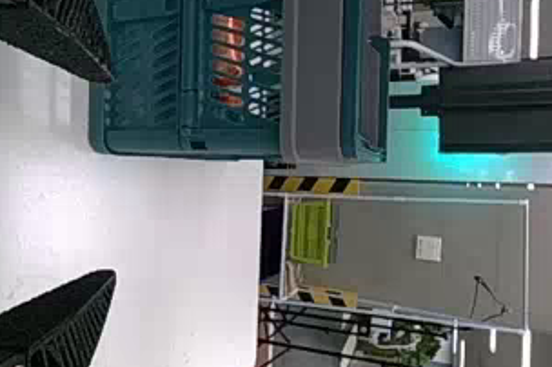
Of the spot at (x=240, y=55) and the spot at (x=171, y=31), the spot at (x=171, y=31) is lower.
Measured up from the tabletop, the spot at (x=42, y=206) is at 0.0 cm.
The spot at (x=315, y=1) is 22.0 cm above the tabletop.
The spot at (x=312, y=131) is 21.8 cm above the tabletop.
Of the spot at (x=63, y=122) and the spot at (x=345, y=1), the spot at (x=63, y=122) is lower.
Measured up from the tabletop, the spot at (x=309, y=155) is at 21.4 cm.
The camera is 28.5 cm above the tabletop.
